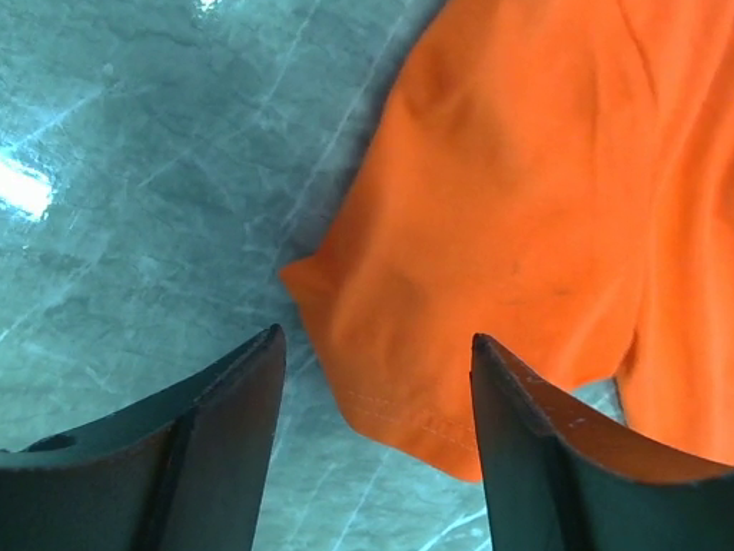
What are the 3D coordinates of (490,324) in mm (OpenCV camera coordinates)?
(45, 18, 202)

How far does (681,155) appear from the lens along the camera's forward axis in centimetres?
21.1

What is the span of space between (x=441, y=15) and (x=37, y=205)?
0.120 m

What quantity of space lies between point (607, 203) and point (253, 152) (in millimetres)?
131

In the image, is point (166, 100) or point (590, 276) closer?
point (166, 100)

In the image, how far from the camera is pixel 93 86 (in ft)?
0.466

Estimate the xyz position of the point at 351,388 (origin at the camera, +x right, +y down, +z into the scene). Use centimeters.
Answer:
(-0.5, 3.8, 19.0)

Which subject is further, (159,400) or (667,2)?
(667,2)

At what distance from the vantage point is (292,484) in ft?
0.709

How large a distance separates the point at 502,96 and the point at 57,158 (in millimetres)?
124

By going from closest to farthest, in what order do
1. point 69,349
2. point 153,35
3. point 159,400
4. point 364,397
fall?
point 159,400 < point 153,35 < point 69,349 < point 364,397

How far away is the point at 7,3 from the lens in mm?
130

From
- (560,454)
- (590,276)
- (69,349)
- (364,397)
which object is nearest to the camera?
(560,454)

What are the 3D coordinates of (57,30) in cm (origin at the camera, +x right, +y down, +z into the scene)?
(-7.3, -5.8, 13.5)

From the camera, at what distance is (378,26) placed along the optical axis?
15.9cm

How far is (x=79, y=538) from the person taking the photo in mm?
59

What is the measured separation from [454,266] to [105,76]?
11.4 centimetres

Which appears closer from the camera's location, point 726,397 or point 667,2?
point 667,2

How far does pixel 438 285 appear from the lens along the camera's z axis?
186 mm

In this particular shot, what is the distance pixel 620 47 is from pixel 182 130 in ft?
0.470

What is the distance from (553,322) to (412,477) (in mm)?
89

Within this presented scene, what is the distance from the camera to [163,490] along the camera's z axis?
0.077 metres

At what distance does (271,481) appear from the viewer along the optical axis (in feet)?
0.695
